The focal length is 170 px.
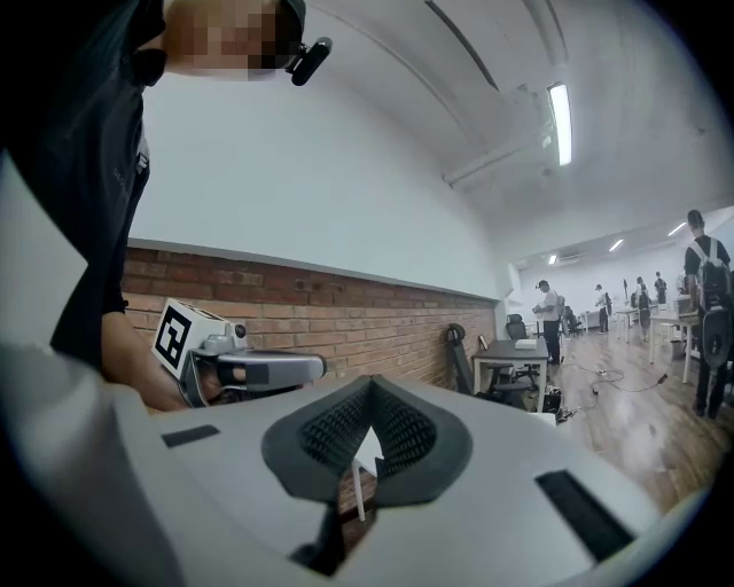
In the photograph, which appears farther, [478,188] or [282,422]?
[478,188]

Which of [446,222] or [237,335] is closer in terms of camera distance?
[237,335]

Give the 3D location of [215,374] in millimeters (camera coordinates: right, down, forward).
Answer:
(-163, 88, 137)

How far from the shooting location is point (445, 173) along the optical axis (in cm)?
173.5

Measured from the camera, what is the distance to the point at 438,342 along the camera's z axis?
1.313m

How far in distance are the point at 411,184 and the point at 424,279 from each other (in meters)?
0.765

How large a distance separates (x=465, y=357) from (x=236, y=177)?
6.149ft

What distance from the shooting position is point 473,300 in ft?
6.488

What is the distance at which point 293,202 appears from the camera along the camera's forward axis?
0.589 m

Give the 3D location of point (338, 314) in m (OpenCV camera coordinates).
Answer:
(-0.143, 0.109, 0.801)

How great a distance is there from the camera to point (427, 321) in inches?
49.00

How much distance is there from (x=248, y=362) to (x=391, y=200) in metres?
1.090

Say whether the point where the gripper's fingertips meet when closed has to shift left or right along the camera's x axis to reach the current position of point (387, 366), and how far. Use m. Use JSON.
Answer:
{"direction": "right", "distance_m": 0.106}

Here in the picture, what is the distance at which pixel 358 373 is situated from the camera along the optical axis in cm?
81.1

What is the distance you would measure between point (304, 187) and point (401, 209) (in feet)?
2.089

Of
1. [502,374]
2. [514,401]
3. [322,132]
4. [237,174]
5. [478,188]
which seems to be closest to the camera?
[237,174]

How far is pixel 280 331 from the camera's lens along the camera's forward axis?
2.035ft

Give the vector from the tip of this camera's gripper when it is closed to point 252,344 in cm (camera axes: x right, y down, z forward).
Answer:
(-41.6, 13.9, 44.1)

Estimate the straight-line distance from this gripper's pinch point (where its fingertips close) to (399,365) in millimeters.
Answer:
991

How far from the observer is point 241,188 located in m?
0.469

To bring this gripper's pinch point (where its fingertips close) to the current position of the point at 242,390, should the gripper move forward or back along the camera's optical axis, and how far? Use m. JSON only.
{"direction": "forward", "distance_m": 0.045}

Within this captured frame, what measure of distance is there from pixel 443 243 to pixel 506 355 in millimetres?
1337

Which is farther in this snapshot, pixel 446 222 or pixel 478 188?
pixel 478 188

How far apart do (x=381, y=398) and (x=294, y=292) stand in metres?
0.669

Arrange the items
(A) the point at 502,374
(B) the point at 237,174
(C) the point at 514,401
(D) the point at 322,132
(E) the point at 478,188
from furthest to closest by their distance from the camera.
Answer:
(A) the point at 502,374 → (E) the point at 478,188 → (C) the point at 514,401 → (D) the point at 322,132 → (B) the point at 237,174

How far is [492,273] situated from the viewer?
7.957 ft

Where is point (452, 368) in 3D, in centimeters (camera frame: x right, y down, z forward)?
(74.9, 69.8, 141.1)
